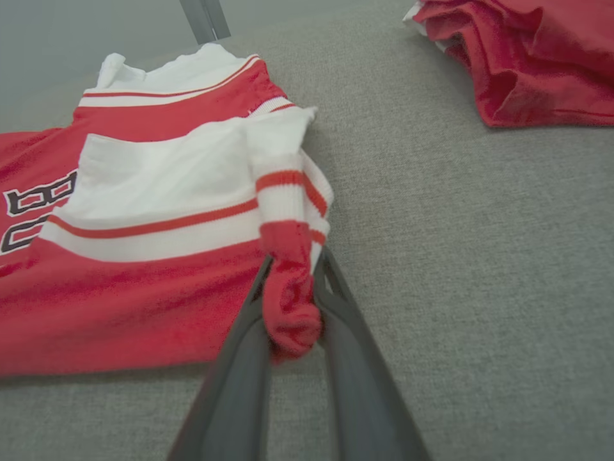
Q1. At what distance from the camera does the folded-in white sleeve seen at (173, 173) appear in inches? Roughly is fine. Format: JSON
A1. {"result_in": 6}

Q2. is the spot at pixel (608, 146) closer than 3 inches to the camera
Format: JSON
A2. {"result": false}

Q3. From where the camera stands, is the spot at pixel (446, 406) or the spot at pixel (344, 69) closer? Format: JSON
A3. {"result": "spot at pixel (446, 406)"}

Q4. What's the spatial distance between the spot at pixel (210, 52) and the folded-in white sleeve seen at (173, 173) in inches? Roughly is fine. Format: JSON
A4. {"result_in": 7}

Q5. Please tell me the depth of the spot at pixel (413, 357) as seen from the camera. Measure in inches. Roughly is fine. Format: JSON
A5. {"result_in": 5}

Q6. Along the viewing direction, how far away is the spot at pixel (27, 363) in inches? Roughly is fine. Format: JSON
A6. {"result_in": 5}

